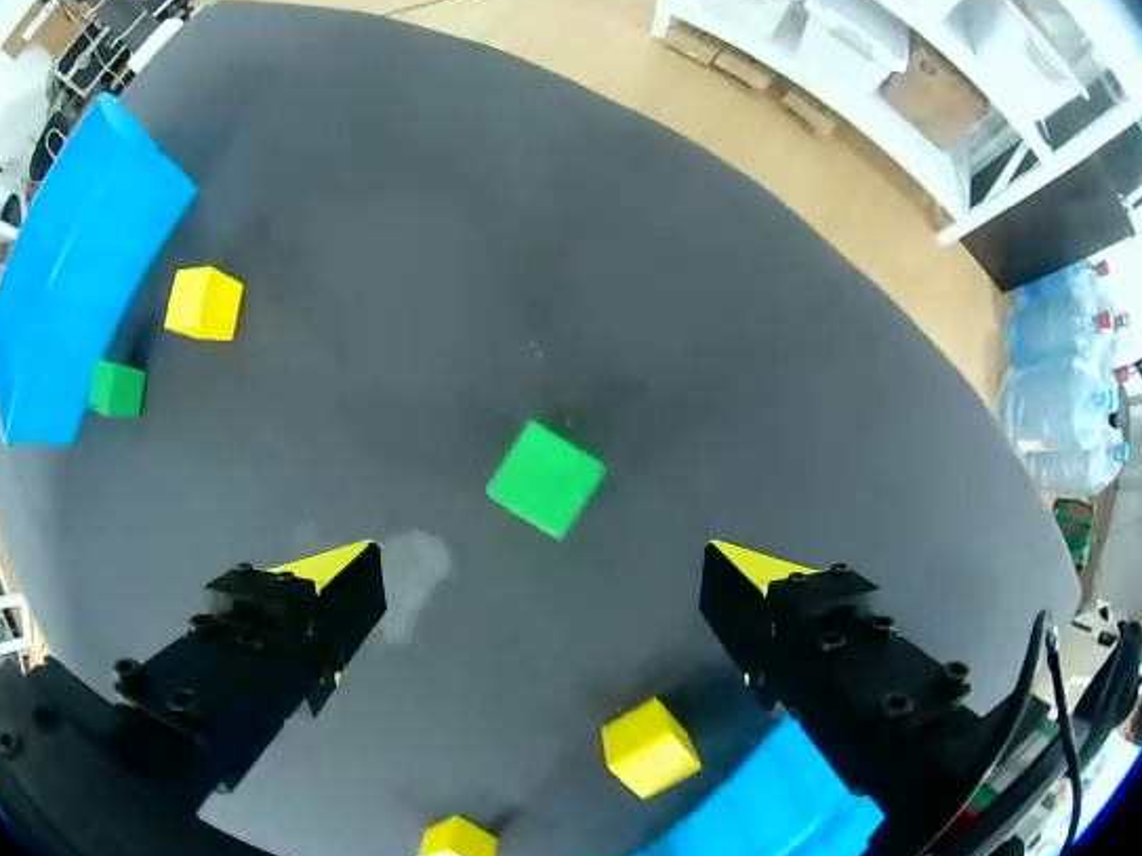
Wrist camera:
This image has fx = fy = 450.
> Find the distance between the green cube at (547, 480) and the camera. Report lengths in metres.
The green cube at (547, 480) sits about 0.142m away.
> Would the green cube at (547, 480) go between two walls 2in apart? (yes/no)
Yes
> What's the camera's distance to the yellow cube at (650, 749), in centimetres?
The depth is 12.9cm.
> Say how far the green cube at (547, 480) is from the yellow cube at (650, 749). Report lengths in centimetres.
approx 11.8cm
